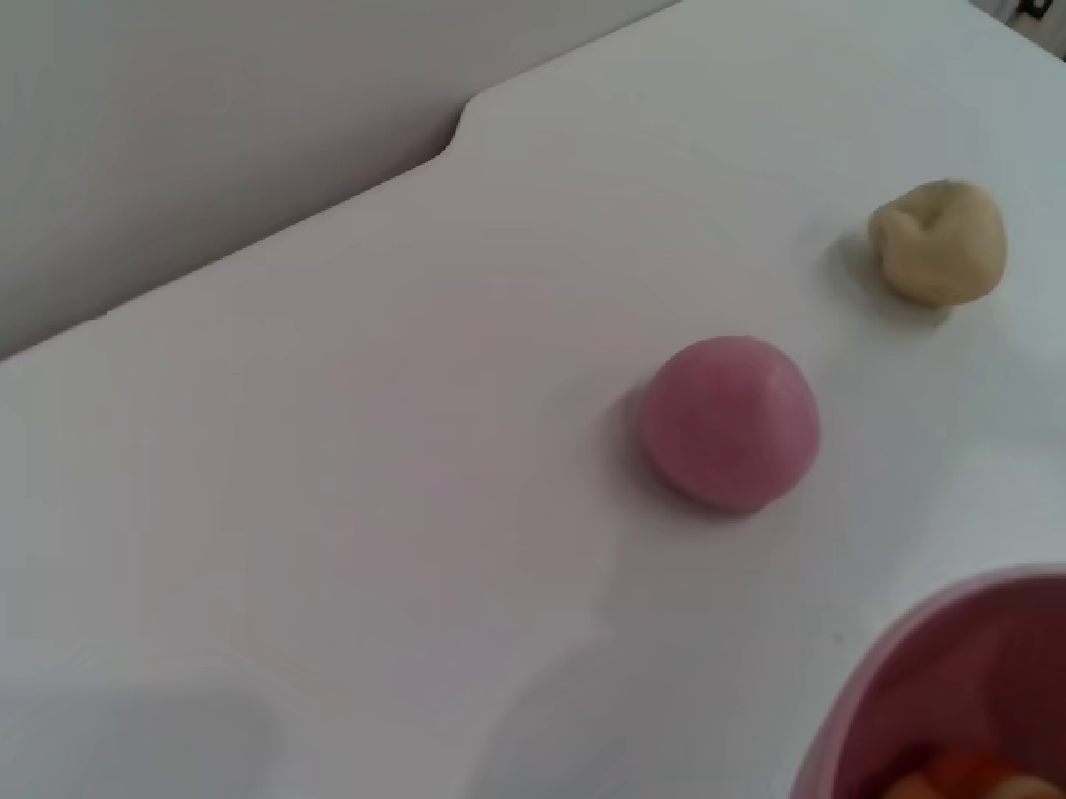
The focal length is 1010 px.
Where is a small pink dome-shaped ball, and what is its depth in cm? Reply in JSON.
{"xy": [730, 431], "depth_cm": 34.6}
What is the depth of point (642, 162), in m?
0.490
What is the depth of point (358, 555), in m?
0.326
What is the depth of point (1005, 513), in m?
0.398
